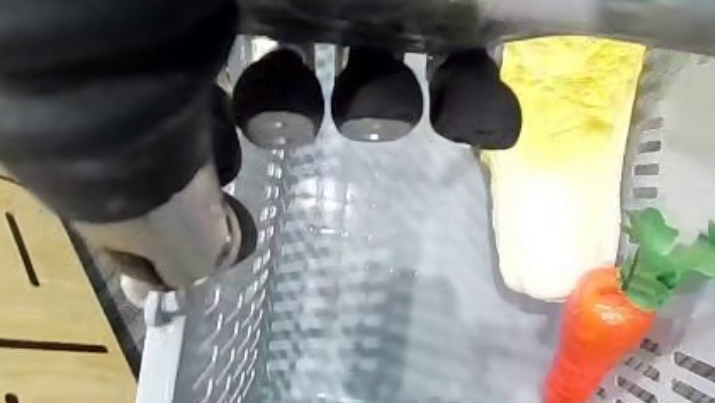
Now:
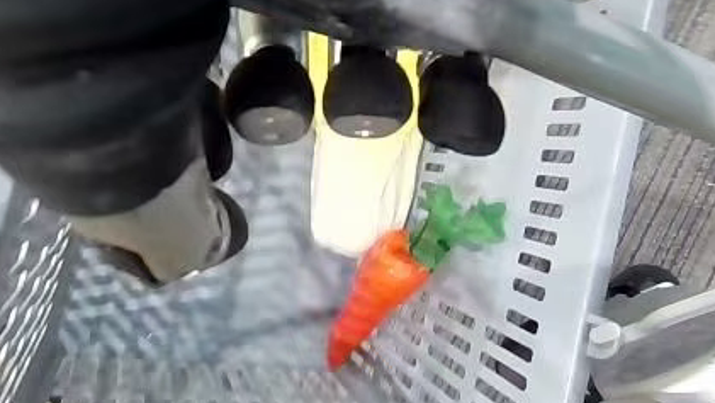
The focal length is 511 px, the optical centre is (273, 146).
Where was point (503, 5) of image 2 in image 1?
moved
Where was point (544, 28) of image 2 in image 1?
moved
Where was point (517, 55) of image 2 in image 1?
moved
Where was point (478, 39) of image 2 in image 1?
moved
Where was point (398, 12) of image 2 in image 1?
moved
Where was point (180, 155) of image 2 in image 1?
on the gripper
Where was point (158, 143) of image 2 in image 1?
on the gripper
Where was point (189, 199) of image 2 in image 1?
on the gripper
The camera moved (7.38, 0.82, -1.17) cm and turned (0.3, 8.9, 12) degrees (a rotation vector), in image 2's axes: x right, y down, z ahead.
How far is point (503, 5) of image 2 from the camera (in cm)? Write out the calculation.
Same point in image 1: it moved, so can't triangulate
Depth by eye ≈ 8.4 cm
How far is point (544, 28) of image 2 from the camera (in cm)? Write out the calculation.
Same point in image 1: it moved, so can't triangulate
Depth by eye ≈ 8.7 cm
